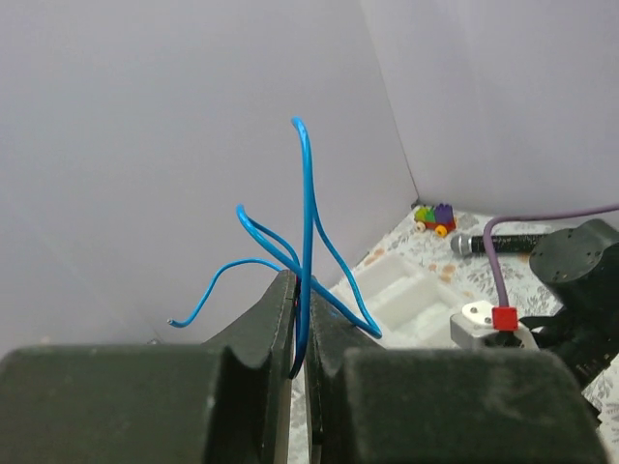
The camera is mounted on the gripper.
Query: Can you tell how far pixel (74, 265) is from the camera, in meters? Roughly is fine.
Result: Maybe 0.63 m.
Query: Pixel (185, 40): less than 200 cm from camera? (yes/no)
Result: yes
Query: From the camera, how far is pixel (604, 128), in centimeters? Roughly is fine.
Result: The camera is 70 cm from pixel (604, 128).
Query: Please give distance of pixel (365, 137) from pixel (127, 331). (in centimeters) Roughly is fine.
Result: It comes to 71 cm.
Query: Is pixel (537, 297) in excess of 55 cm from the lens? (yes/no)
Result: yes
